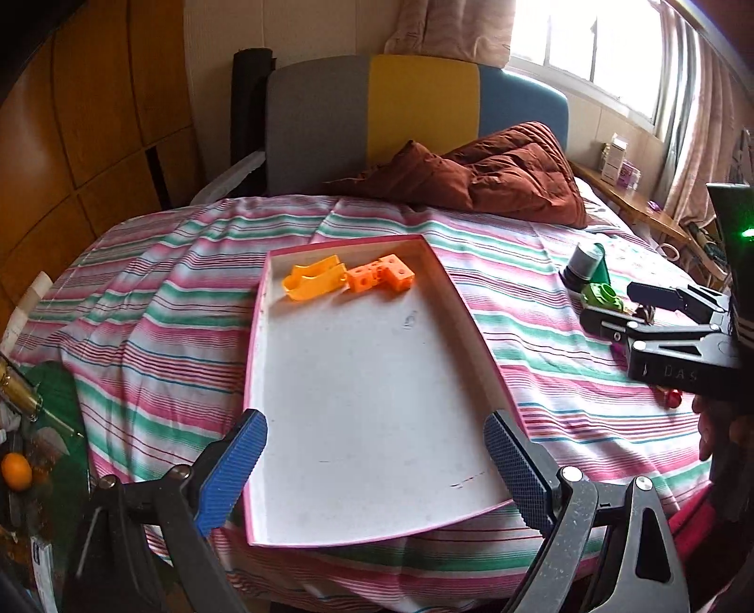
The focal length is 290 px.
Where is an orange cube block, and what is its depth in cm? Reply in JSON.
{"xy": [396, 273], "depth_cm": 29.5}
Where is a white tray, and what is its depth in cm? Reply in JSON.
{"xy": [375, 390], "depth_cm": 22.8}
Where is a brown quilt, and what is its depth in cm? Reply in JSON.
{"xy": [517, 173], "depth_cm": 44.8}
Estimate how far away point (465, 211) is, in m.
0.443
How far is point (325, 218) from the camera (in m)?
0.426
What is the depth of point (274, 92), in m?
0.726
